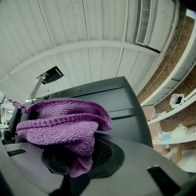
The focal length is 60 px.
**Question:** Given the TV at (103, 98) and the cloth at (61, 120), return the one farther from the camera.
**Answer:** TV

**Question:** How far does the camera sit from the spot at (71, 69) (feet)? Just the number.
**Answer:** 4.8

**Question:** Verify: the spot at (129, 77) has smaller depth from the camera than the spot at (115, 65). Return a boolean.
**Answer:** False

